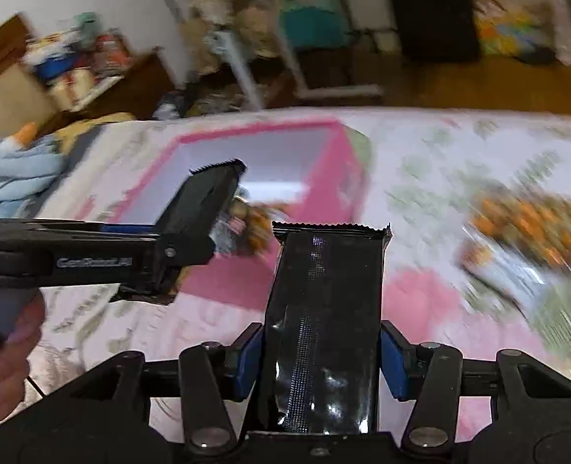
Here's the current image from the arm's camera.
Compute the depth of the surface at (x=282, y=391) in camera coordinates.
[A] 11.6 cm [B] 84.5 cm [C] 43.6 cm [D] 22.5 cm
A
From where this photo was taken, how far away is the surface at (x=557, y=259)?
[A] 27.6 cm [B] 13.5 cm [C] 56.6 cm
A
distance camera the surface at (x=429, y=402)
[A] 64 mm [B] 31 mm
A
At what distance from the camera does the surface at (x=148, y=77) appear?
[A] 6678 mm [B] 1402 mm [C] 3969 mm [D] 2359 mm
B
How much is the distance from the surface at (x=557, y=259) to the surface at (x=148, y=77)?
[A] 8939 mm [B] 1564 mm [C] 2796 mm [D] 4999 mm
B
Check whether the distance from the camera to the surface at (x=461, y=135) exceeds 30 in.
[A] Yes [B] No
B
